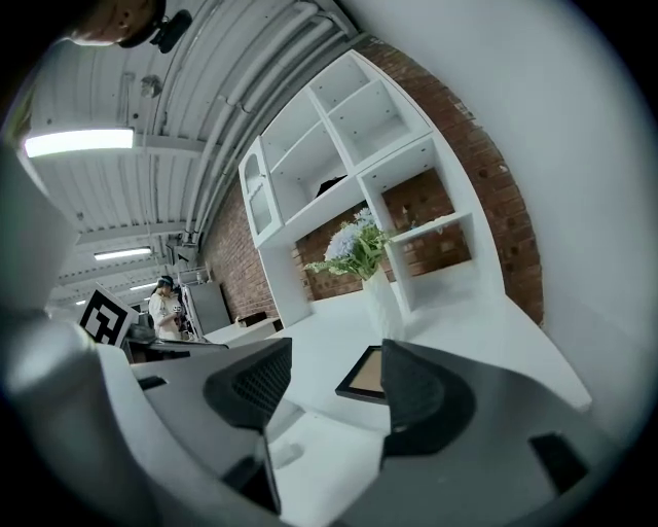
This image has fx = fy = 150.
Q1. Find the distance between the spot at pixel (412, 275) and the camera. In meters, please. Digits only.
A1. 0.685

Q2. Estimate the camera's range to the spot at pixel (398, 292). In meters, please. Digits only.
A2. 0.652

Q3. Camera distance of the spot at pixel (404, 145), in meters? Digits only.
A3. 0.375

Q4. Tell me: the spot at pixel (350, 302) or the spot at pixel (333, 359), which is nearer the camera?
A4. spot at pixel (333, 359)

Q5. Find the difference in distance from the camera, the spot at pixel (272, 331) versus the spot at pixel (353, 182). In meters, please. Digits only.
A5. 0.777

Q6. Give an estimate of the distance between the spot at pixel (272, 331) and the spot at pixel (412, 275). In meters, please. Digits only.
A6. 1.247

